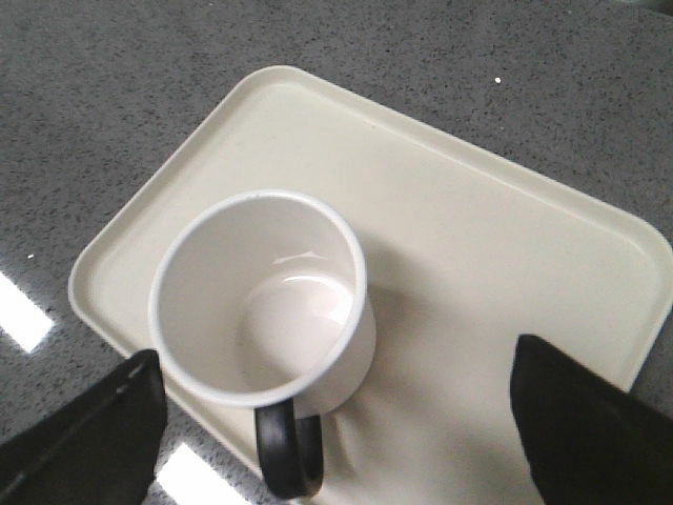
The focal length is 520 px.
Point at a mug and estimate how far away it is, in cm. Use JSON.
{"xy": [263, 326], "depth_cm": 30.5}
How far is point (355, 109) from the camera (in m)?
0.36
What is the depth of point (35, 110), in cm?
42.3
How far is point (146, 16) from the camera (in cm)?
45.4
